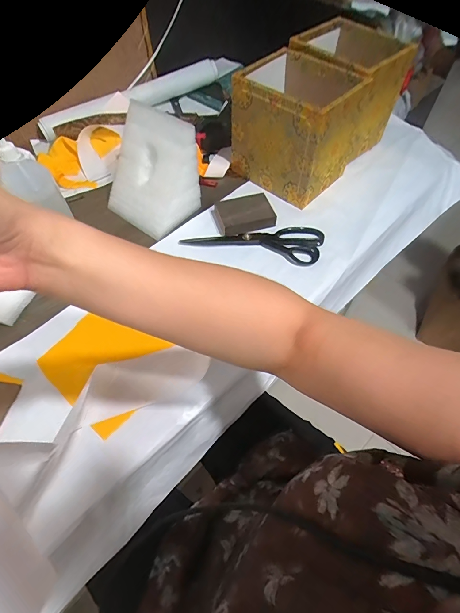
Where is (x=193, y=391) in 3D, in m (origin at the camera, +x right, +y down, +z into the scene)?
(-0.049, 0.113, 0.449)

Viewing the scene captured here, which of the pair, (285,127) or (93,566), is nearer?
(93,566)

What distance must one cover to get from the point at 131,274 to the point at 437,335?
50.85 inches

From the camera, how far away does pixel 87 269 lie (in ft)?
0.750

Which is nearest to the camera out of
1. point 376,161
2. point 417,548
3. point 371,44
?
point 417,548

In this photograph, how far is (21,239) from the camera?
201 mm

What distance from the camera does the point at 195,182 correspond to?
59.8 centimetres

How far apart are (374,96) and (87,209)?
57.5cm

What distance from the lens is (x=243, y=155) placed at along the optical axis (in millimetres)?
664

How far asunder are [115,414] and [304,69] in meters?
0.669

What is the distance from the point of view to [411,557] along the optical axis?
6.68 inches

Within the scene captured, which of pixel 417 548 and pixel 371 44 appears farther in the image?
pixel 371 44

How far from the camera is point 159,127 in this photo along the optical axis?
55.4 centimetres

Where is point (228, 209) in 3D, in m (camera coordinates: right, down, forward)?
(-0.002, -0.176, 0.612)

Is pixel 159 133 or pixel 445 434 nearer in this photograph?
pixel 445 434

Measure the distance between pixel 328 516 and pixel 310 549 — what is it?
0.024 m

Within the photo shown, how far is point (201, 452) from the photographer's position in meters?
0.482

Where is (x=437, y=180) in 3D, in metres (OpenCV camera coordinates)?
(0.447, -0.272, 0.725)

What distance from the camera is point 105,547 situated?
1.361 feet

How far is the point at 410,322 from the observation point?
1.325 m

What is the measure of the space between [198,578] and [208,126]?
0.806 m

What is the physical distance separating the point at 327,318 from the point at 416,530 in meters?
0.162

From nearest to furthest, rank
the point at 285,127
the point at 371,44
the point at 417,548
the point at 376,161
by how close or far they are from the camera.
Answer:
the point at 417,548
the point at 285,127
the point at 371,44
the point at 376,161
